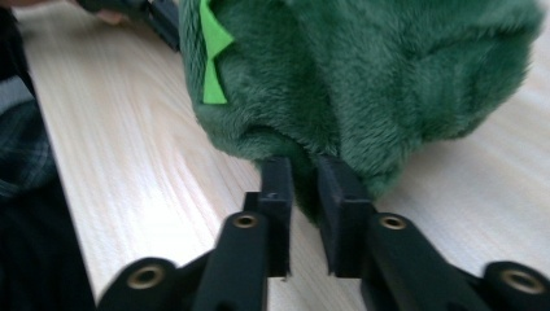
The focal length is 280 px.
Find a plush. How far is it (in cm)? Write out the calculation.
Location: (363, 71)
Edge pixels: (195, 111), (492, 111)
Apparent size = 492 - 195 = 297 px
Real size ≈ 9.5 cm
Depth = focal length × real size / apparent size = 280 × 9.5 / 297 = 9.0 cm
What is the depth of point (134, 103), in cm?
19.3
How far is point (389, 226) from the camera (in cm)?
6.7
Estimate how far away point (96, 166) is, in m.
0.172
